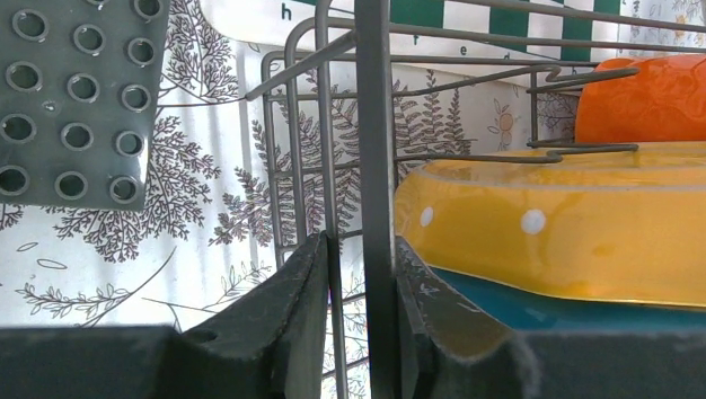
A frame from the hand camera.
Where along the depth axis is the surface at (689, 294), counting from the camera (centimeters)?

10.8 cm

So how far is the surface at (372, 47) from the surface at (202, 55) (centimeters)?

11.4 cm

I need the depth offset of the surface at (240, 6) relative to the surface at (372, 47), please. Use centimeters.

9.6 cm

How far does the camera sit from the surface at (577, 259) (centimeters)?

11.9 cm

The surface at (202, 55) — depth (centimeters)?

18.9 cm

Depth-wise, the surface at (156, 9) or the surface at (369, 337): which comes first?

the surface at (369, 337)

